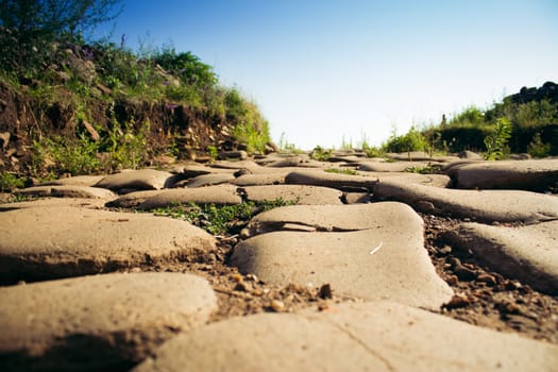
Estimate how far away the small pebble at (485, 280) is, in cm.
127.6
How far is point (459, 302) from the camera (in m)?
1.120
